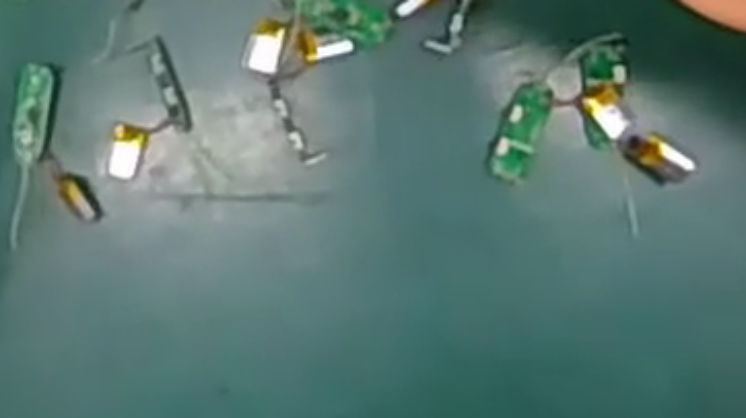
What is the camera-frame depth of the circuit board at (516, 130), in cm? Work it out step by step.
Edges: (539, 80), (502, 179)
True size across the line of sight: about 3.0 cm
Size in pixels = sqrt((539 - 502)^2 + (179 - 80)^2) = 106 px
Focal length: about 1480 px
Depth = focal length * true size / size in pixels = 1480 * 3.0 / 106 = 41.9 cm
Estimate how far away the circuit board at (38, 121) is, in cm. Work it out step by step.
Edges: (42, 63), (25, 166)
True size across the line of sight: about 3.1 cm
Size in pixels = sqrt((42 - 25)^2 + (166 - 63)^2) = 104 px
Depth = focal length * true size / size in pixels = 1480 * 3.1 / 104 = 44.1 cm
